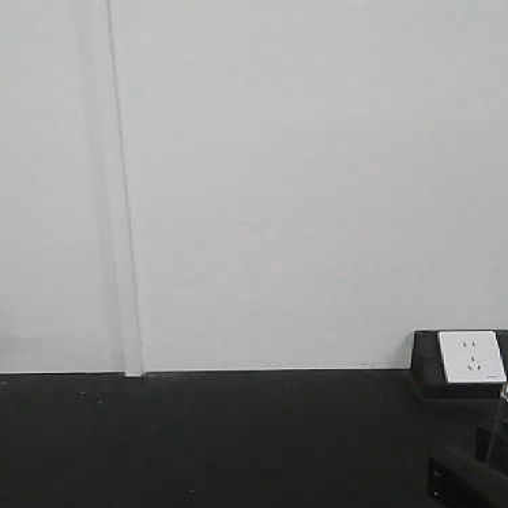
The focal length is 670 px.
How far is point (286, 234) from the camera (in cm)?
96.6
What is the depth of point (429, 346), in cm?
99.9
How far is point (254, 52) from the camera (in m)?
0.86
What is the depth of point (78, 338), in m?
1.02
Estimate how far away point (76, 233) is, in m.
0.96
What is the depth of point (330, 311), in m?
1.02
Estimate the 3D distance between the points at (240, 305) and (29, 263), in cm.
31.5
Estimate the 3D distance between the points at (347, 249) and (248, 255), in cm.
14.4
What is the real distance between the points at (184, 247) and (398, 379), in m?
0.38
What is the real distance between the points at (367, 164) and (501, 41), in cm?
22.6
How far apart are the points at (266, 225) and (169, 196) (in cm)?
14.2
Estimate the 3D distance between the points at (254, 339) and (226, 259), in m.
0.14
